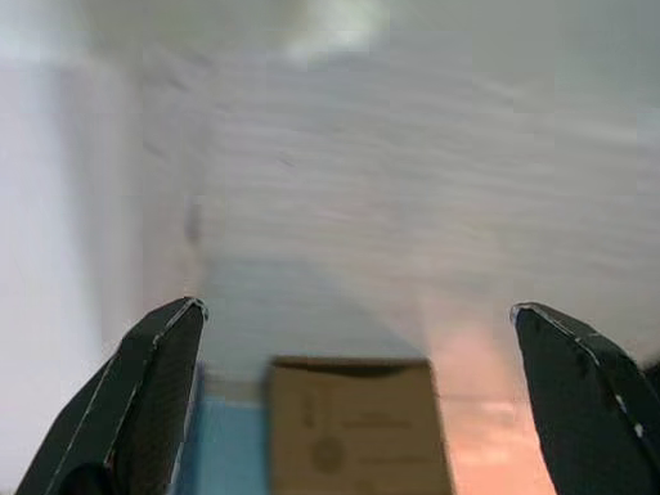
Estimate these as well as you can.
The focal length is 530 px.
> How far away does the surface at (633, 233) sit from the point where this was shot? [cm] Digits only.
88.7
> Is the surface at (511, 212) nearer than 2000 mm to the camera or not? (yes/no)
Yes.
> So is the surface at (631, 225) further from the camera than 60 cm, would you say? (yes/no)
Yes.
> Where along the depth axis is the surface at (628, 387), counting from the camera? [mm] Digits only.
77
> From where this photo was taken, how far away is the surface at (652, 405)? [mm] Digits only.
75
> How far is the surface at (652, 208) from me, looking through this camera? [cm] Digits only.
85.5
